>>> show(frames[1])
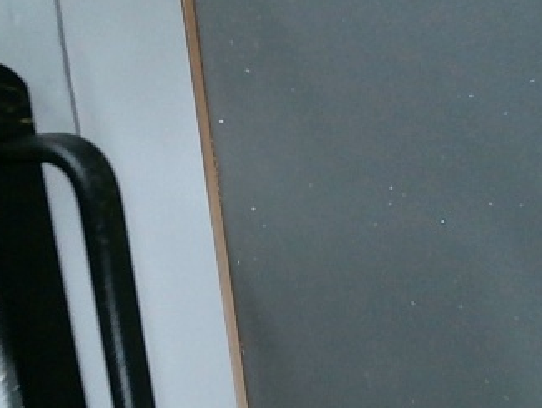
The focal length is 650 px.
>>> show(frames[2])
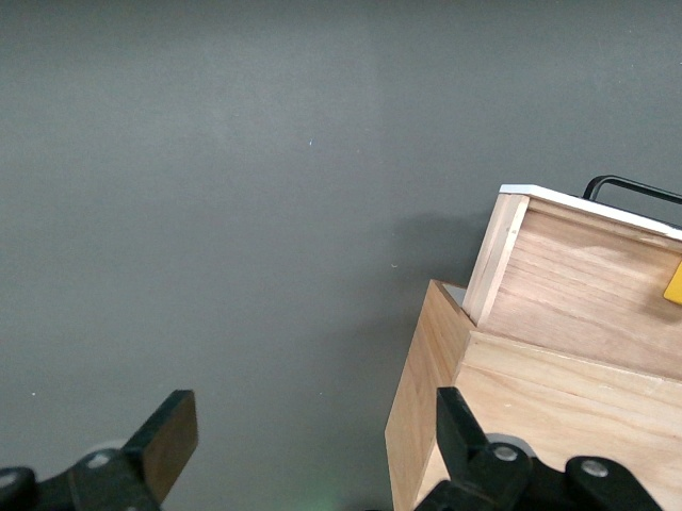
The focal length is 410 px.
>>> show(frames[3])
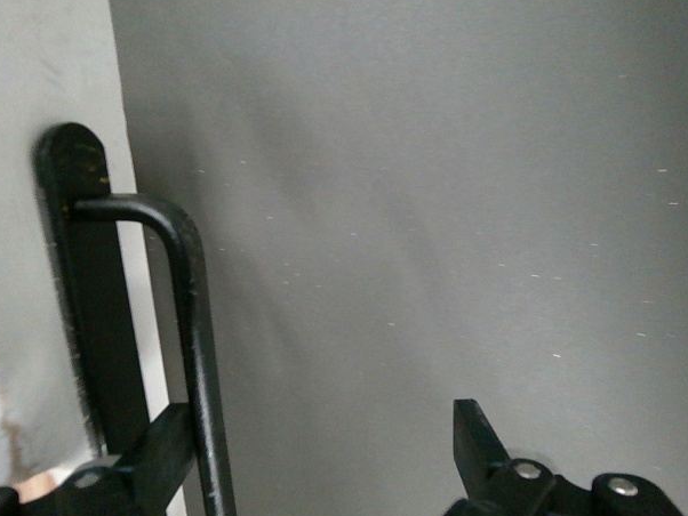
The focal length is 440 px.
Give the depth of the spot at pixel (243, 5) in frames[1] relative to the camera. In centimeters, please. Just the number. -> 32
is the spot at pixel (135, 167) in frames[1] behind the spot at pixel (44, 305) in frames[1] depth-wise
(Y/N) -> Y
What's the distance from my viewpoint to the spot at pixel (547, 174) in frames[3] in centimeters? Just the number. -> 28
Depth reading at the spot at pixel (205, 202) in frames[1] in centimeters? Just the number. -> 33
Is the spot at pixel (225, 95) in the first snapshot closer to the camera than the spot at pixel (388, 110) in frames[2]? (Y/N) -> Y
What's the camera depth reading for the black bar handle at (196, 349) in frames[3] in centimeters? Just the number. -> 14
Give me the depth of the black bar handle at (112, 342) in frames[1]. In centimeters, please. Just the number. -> 18
